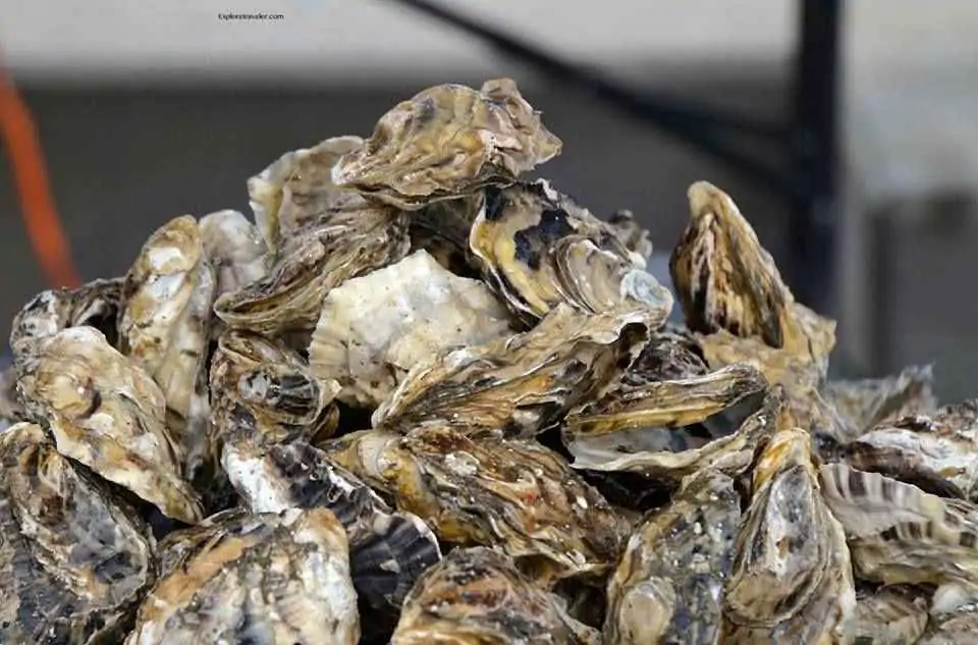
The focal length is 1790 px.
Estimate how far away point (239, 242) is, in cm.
71.7
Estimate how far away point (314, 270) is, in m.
0.649
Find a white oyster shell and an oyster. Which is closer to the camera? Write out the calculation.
White oyster shell: at (398, 324), depth ≈ 64.6 cm
Oyster: at (490, 494), depth ≈ 58.1 cm
Comparison: 58.1 < 64.6
Closer to the camera: oyster
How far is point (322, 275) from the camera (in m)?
0.650
